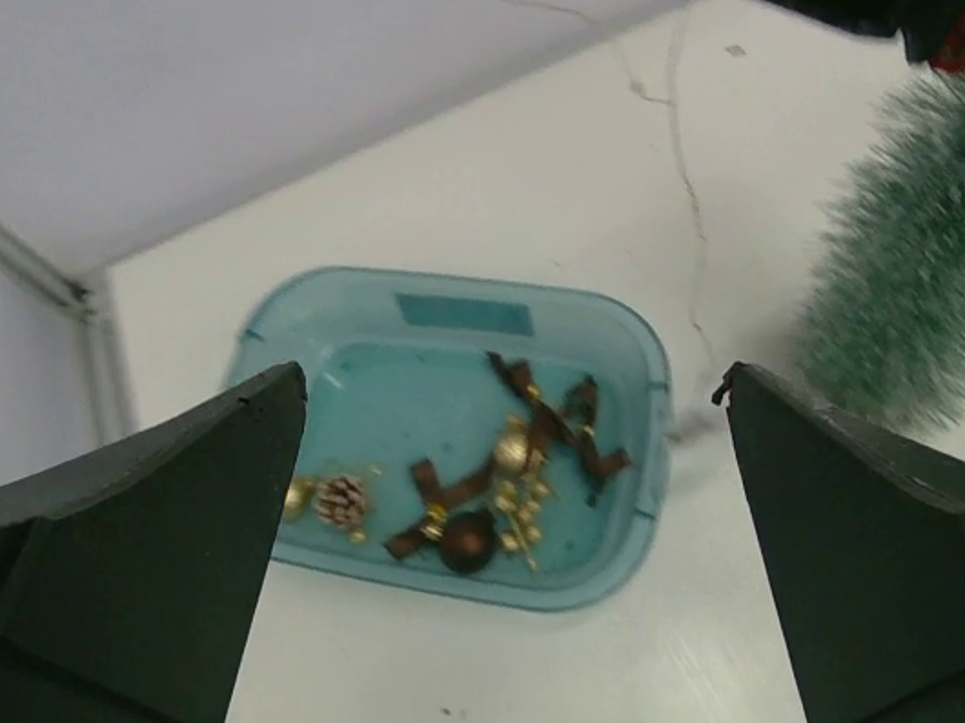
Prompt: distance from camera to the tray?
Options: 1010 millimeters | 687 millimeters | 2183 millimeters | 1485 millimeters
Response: 687 millimeters

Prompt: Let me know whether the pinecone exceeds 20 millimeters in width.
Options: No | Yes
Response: Yes

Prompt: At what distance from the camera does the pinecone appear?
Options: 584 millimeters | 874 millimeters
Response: 584 millimeters

